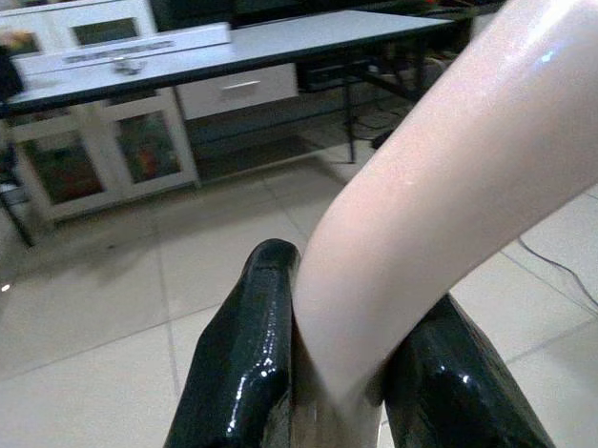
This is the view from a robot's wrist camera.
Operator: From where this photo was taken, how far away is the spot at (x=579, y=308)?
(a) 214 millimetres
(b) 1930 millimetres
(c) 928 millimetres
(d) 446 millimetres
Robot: c
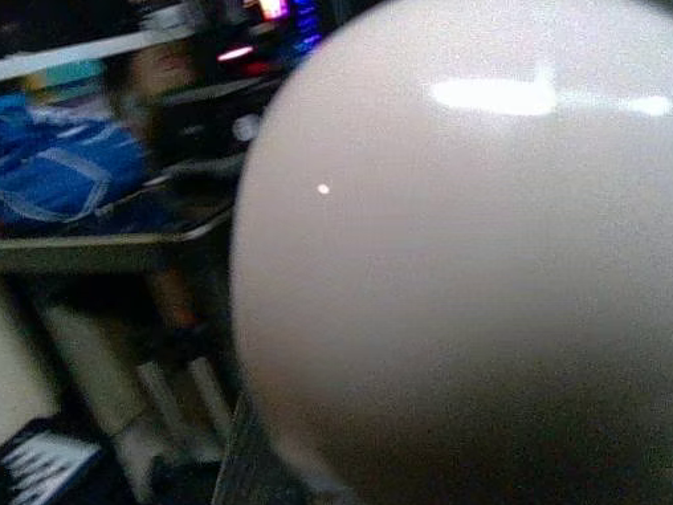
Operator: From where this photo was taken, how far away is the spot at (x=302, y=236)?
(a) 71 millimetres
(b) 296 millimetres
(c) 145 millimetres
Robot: a
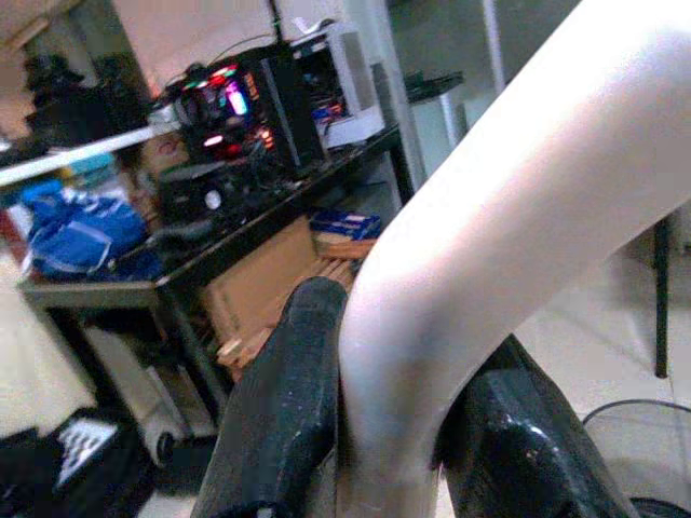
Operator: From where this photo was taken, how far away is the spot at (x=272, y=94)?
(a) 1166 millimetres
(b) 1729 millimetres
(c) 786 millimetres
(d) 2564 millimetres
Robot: a
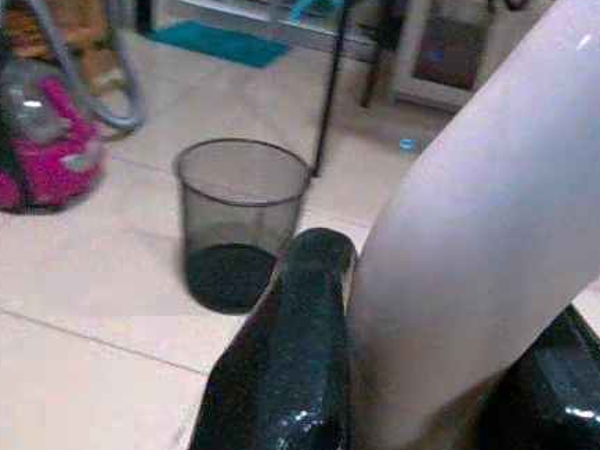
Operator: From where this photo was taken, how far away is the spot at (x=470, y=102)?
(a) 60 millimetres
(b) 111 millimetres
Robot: a
